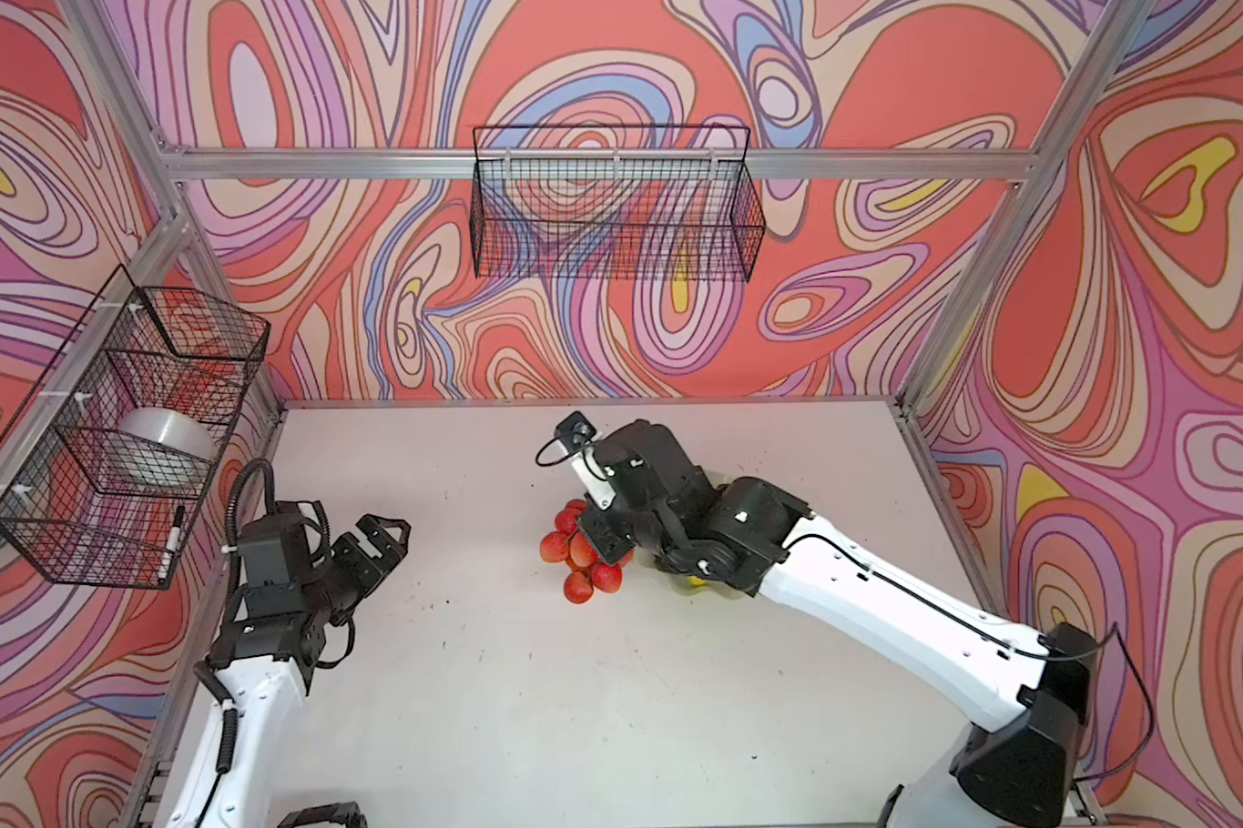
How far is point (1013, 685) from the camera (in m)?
0.426
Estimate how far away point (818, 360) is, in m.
1.231
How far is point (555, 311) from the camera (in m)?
1.141
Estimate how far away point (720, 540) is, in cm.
50.4
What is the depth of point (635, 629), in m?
0.950
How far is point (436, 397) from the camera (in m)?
1.266
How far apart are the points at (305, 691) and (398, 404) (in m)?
0.773
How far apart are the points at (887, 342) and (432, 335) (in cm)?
81.4
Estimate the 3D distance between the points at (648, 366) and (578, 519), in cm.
64.6
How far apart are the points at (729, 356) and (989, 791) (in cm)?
85.7
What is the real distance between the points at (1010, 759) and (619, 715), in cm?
51.2
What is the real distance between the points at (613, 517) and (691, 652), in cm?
36.9
